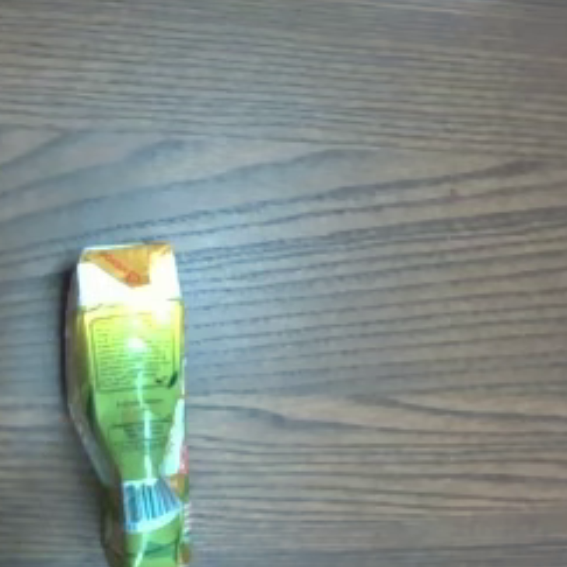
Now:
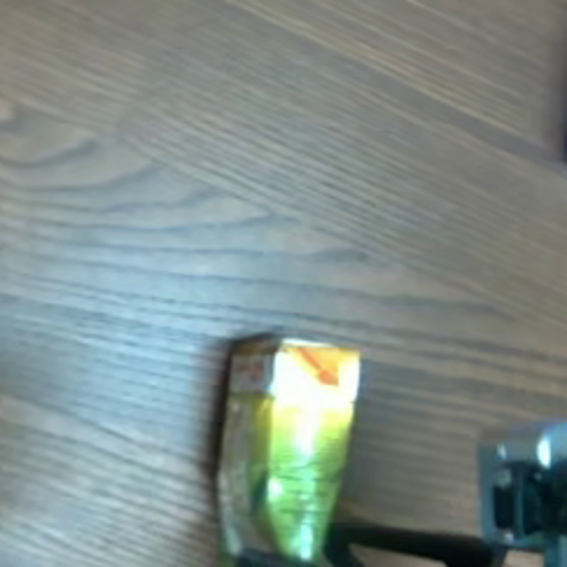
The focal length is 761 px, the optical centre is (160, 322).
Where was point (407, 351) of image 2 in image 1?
[257, 224]
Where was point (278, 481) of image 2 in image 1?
[102, 397]
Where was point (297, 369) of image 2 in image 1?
[101, 278]
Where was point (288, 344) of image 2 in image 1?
[89, 253]
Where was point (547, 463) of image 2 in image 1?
moved
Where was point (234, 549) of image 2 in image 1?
[103, 480]
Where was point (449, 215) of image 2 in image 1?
[259, 69]
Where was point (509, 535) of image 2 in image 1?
moved
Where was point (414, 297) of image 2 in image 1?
[247, 166]
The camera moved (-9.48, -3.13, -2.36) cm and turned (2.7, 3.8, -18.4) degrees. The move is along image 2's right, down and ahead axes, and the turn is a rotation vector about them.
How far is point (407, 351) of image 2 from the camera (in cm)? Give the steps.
In image 1: (257, 224)
Lens distortion: small
With the camera's turn undone = (257, 224) rotated by (-2.7, -3.8, 18.4) degrees = (227, 287)
Disparity in x = 227 - 407 = -180 px
Pixels from centre = 227 - 160 = 67 px
Depth = (focal length * move right - pixels from centre * move ahead) / disparity = (761 * (-9.48) - 67 * (-2.36)) / (-180) = (-7214.28 - (-158.12)) / (-180) = -7056.16 / (-180) = 39.2 cm
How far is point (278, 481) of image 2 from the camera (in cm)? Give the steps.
In image 1: (102, 397)
Lens distortion: small
With the camera's turn undone = (102, 397) rotated by (-2.7, -3.8, 18.4) degrees = (25, 403)
Disparity in x = 25 - 278 = -253 px
Pixels from centre = 25 - 160 = -135 px
Depth = (focal length * move right - pixels from centre * move ahead) / disparity = (761 * (-9.48) - (-135) * (-2.36)) / (-253) = (-7214.28 - 318.6) / (-253) = -7532.88 / (-253) = 29.8 cm
